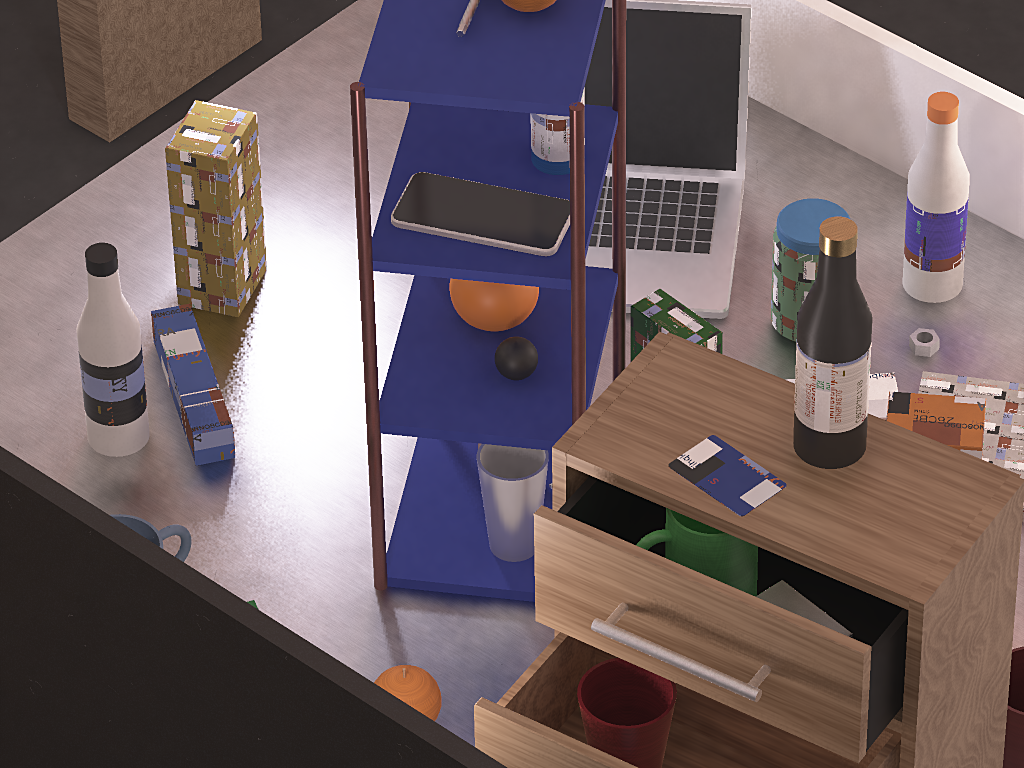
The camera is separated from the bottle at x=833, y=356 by 3.74m.
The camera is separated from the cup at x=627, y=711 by 3.95m.
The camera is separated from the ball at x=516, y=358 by 4.23m.
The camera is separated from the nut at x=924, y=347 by 4.57m.
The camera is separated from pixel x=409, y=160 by 4.19m.
